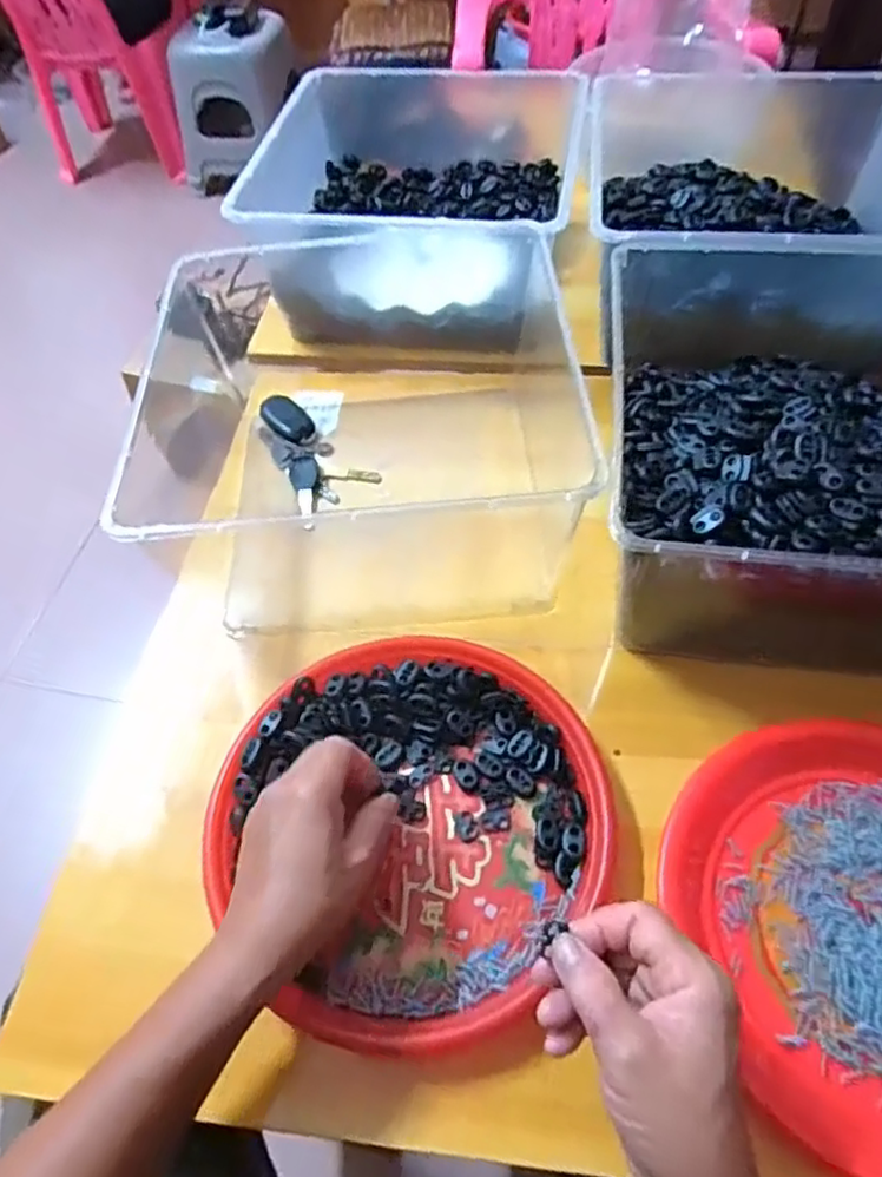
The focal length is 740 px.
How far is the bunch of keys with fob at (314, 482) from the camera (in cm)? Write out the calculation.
Edges: (270, 396), (339, 503)
Physical size ≈ 11.2 cm
Size in pixels = √((339 - 270)² + (503 - 396)²) = 127 px
Depth = focal length · physical size / size in pixels = 740 · 11.2 / 127 = 65.3 cm
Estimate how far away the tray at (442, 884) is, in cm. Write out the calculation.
Edges: (410, 637), (410, 1053)
Physical size ≈ 25.2 cm
Size in pixels = 1053 - 637 = 416 px
Depth = focal length · physical size / size in pixels = 740 · 25.2 / 416 = 44.8 cm
